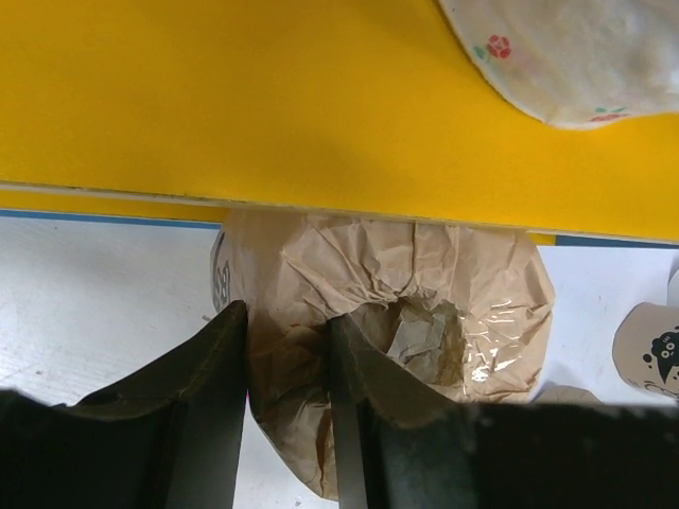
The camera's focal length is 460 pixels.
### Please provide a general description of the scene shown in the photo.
A dark two-fingered gripper reaches toward a crumpled, shiny brown object with an opening in its middle, resting on a white surface. A yellow panel spans the upper part of the view, with a pale floral-patterned item lying on it. A light brown object with a black printed design is visible at the right edge.

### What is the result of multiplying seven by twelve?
Eighty-four

### How far away does the point located at (410, 308) sit from the point where this was shot? Answer in a sentence.
The camera is separated from the point located at (410, 308) by 14.8 centimetres.

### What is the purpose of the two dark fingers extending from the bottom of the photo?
They are normally used for grasping and holding objects.

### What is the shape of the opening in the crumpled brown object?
The opening is irregular and roughly rounded.

